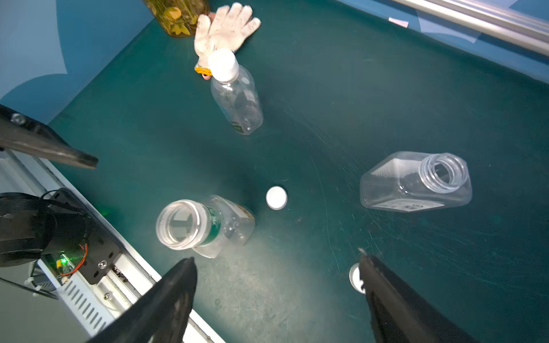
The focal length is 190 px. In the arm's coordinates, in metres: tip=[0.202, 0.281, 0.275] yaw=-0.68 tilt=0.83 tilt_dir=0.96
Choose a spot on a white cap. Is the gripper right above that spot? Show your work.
White cap: pixel (222, 60)
Where the gripper would land: (286, 247)
Error right in the picture ≈ -0.084 m
Error up in the picture ≈ 0.231 m
Picture right, in the arm's axes = (cos(yaw), sin(yaw)) = (cos(-0.68), sin(-0.68)) = (0.778, -0.629)
Picture up, in the arm's axes = (-sin(yaw), cos(yaw)) = (0.629, 0.778)
Move = error right × picture right + error up × picture up = -0.084 × (0.778, -0.629) + 0.231 × (0.629, 0.778) = (0.080, 0.233) m
New position = tip + move = (0.202, 0.281) + (0.080, 0.233) = (0.282, 0.514) m
Distance to move = √(0.080² + 0.233²) = 0.246 m
Lined up (within 0.02 m)? 0.246 ≥ 0.02, so no
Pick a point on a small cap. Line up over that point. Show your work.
Small cap: pixel (277, 197)
Where the gripper would land: (286, 247)
Error right in the picture ≈ -0.015 m
Error up in the picture ≈ 0.083 m
Picture right, in the arm's axes = (cos(yaw), sin(yaw)) = (cos(-0.68), sin(-0.68)) = (0.778, -0.629)
Picture up, in the arm's axes = (-sin(yaw), cos(yaw)) = (0.629, 0.778)
Move = error right × picture right + error up × picture up = -0.015 × (0.778, -0.629) + 0.083 × (0.629, 0.778) = (0.041, 0.074) m
New position = tip + move = (0.202, 0.281) + (0.041, 0.074) = (0.243, 0.355) m
Distance to move = √(0.041² + 0.074²) = 0.085 m
Lined up before moving (within 0.02 m)? 0.085 ≥ 0.02, so no
